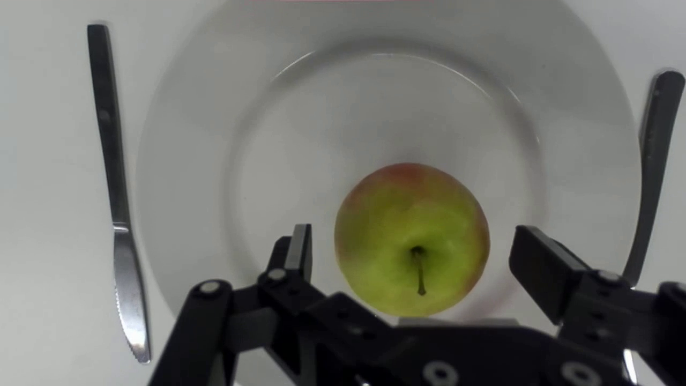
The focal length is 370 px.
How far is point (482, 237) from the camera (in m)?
0.144
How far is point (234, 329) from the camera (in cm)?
10.3
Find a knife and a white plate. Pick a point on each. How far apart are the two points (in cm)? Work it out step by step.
Knife: at (110, 134), depth ≈ 21.0 cm
White plate: at (284, 161), depth ≈ 20.8 cm
Offset across the image ≈ 10.1 cm
Depth offset = 21.0 - 20.8 = 0.2 cm
Distance = √(offset across the image² + depth offset²) = √(10.1² + 0.2²) = 10.1 cm
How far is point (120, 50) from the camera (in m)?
0.203
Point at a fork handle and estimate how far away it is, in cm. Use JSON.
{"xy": [656, 161], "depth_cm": 20.7}
